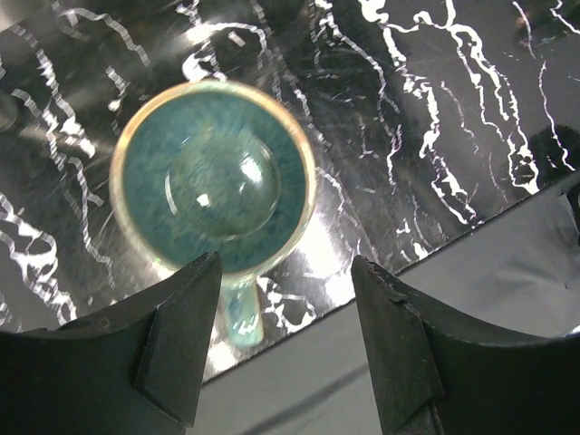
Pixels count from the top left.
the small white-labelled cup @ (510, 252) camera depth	no small white-labelled cup in this image
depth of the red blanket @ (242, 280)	not in frame
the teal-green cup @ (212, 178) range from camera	24 cm
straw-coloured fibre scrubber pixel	not in frame
